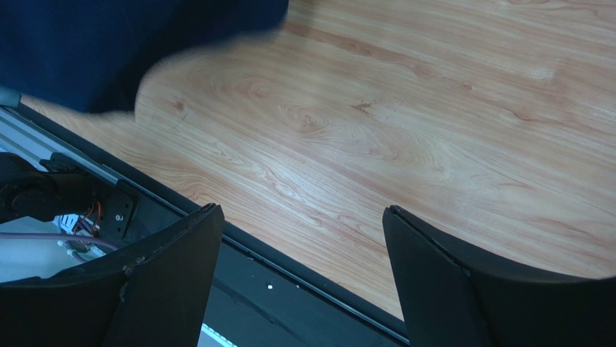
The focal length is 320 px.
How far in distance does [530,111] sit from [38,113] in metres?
0.744

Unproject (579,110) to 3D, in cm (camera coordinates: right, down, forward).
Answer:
(25.8, -6.0, 30.7)

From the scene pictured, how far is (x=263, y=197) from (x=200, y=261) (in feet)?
0.970

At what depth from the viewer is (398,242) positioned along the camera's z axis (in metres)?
0.127

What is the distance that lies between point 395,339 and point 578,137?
0.912 feet

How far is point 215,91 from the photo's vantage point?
1.441 feet

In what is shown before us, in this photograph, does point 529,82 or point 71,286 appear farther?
point 529,82

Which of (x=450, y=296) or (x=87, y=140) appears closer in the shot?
(x=450, y=296)

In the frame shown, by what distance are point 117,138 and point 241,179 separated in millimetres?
232

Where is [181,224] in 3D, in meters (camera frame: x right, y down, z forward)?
(-0.046, 0.019, 0.115)

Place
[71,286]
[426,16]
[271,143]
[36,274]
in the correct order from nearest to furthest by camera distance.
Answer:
[71,286] → [426,16] → [271,143] → [36,274]

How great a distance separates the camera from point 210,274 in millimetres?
134

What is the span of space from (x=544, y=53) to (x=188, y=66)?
426 millimetres

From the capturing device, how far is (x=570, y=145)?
0.310 meters

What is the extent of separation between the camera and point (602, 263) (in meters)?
0.302

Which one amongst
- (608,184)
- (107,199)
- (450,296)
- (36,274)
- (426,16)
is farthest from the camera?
(36,274)

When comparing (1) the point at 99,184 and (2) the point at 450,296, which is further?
(1) the point at 99,184

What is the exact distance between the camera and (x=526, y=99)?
1.053 feet

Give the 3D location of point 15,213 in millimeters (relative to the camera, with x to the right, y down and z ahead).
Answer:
(-359, 49, 385)

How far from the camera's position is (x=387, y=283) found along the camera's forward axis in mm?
366

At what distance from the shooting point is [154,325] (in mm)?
85

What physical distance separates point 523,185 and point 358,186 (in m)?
0.166

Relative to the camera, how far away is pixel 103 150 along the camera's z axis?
1.669 ft
